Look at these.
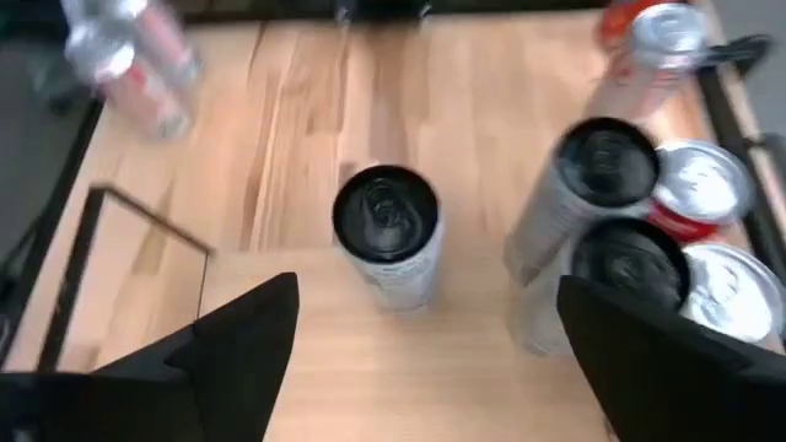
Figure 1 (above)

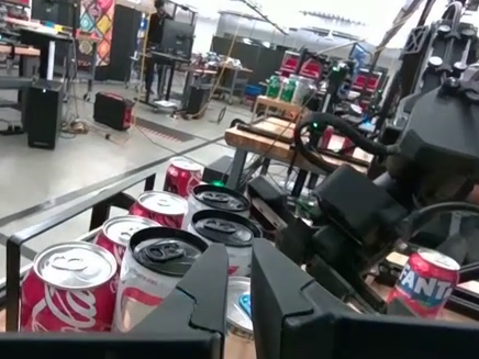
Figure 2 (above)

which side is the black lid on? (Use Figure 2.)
Left
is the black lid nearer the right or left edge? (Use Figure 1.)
Right
